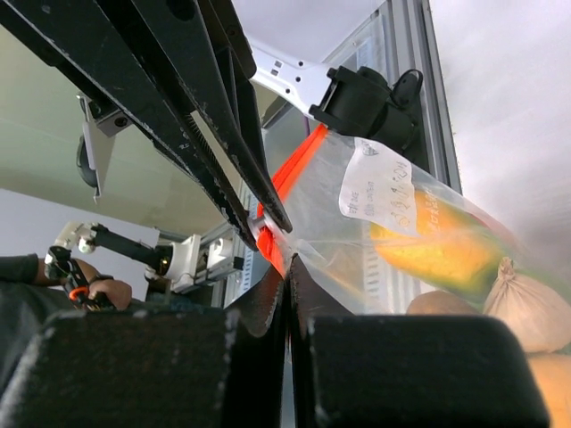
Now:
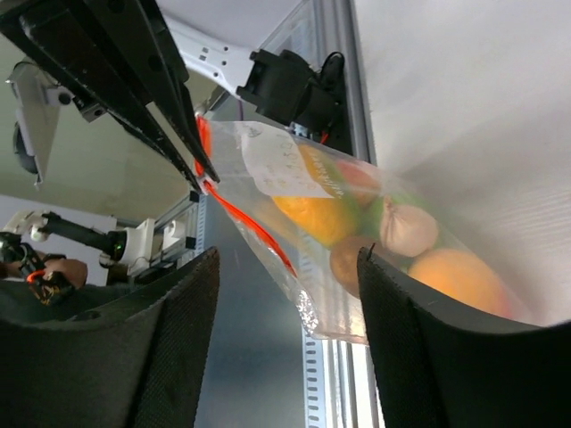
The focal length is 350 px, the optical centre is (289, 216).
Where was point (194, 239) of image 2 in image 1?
[241, 259]
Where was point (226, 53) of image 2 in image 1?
[300, 69]
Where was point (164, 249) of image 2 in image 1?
[209, 267]
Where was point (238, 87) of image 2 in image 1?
[312, 106]
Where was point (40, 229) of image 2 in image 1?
[88, 242]
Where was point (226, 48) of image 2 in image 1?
[301, 63]
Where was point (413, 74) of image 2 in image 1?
[508, 94]
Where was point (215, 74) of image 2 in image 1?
[287, 90]
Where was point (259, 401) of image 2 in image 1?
out of view
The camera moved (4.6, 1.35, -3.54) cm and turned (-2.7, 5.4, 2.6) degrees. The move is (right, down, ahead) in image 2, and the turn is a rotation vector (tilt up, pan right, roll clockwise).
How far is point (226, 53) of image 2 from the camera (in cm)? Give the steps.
Same point in image 1: (300, 69)
Lens distortion: small
Corrected for the turn = (300, 69) rotated by (2.7, -5.4, -2.6) degrees = (260, 49)
Parallax in x = 260 - 226 = 34 px
Pixels from centre = 260 - 289 = -29 px
Depth = (focal length * move right - pixels from centre * move ahead) / parallax = (350 * 4.6 - (-29) * (-3.54)) / 34 = (1610 - 102.66) / 34 = 1507.34 / 34 = 44.3 cm
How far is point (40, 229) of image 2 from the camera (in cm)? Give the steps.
Same point in image 1: (88, 242)
Lens distortion: small
Corrected for the turn = (88, 242) rotated by (2.7, -5.4, -2.6) degrees = (43, 237)
Parallax in y = 237 - 229 = 8 px, too small to triangulate
Depth ≈ 92.3 cm
